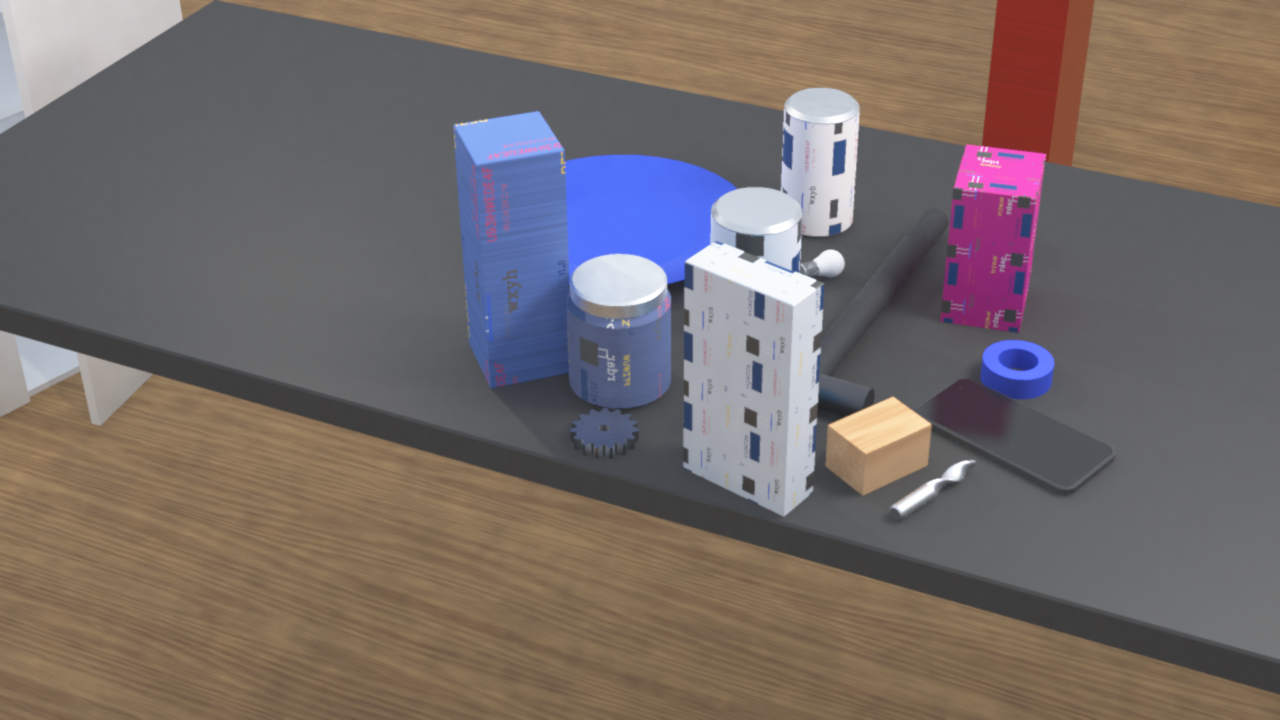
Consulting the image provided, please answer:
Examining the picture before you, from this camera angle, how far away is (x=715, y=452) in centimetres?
136.5

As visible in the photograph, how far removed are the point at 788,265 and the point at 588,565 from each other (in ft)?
3.037

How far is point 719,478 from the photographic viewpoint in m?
1.375

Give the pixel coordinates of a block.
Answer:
(878,445)

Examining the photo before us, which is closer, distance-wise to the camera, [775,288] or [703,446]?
[775,288]

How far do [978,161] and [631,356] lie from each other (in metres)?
0.341

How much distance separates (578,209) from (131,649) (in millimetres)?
896

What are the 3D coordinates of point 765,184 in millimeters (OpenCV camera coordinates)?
(119, -167, 1761)

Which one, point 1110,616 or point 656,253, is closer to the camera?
point 1110,616

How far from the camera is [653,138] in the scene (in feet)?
6.041

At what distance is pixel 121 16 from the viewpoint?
246.3cm

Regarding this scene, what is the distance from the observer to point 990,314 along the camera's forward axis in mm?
1543

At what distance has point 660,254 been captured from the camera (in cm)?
164.9

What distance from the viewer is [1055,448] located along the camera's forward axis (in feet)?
4.595

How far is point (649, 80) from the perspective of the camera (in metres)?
3.501

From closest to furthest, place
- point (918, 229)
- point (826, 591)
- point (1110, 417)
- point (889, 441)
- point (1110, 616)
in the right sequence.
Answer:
1. point (1110, 616)
2. point (889, 441)
3. point (1110, 417)
4. point (918, 229)
5. point (826, 591)

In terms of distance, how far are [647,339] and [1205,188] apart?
197.8cm

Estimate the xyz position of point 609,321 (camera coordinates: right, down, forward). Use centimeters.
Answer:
(-2.3, -2.9, 141.2)
